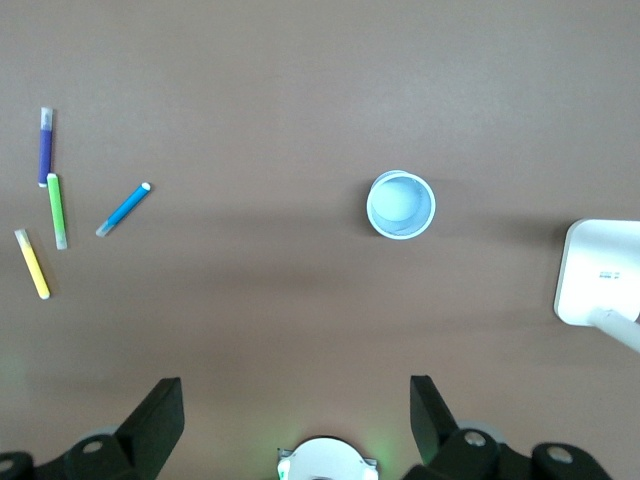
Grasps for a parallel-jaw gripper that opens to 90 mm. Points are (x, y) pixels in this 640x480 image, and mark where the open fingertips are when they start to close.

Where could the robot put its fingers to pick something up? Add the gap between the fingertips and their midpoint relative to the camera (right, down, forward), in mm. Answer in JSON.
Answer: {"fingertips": [[365, 224], [382, 213]], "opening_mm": 29, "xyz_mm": [74, -32, 552]}

